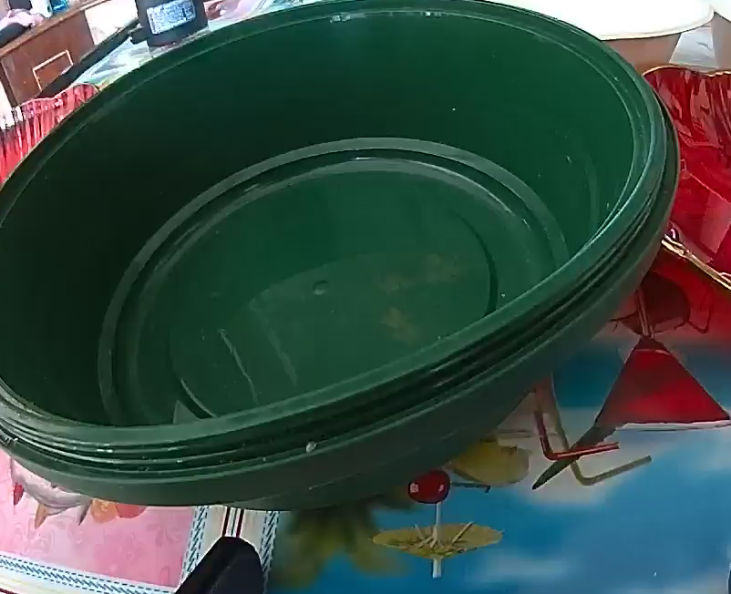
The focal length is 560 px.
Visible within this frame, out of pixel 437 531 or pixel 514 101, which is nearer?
pixel 437 531

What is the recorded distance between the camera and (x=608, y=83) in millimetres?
121

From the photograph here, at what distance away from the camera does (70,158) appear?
0.16 meters

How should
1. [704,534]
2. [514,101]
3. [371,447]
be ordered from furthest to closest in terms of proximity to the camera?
[514,101]
[704,534]
[371,447]

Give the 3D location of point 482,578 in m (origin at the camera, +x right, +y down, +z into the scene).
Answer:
(0.020, 0.051, 0.092)

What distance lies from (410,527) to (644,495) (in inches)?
1.87

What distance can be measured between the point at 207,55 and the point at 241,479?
0.16 meters

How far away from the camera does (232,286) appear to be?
6.40 inches

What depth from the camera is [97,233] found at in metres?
0.16

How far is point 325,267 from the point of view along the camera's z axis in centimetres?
16.0

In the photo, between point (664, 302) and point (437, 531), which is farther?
point (664, 302)

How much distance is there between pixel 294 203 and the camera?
0.18 metres

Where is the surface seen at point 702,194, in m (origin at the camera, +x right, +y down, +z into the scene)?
(0.108, -0.038, 0.161)

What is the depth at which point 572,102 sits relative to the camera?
0.447ft

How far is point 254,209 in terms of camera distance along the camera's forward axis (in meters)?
0.18

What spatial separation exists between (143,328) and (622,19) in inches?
10.31

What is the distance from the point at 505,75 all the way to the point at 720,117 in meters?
0.10

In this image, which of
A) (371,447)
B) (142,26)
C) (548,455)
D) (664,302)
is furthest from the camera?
(142,26)

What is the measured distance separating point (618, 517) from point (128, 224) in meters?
0.16

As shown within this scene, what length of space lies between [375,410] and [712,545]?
7.5 centimetres

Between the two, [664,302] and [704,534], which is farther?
[664,302]

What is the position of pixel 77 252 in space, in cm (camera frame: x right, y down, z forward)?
(-8.8, -1.7, 15.6)

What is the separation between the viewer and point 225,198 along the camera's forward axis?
185 mm
